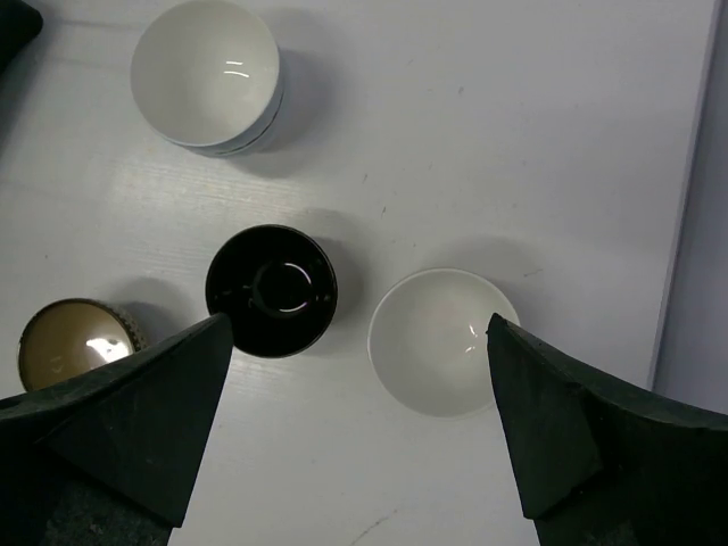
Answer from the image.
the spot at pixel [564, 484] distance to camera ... 87 millimeters.
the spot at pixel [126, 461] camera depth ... 88 millimeters.
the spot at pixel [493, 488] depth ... 427 millimeters.
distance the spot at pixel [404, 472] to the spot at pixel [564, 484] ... 379 millimeters.
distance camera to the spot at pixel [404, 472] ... 432 millimeters.
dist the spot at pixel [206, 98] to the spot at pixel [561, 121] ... 322 millimeters.
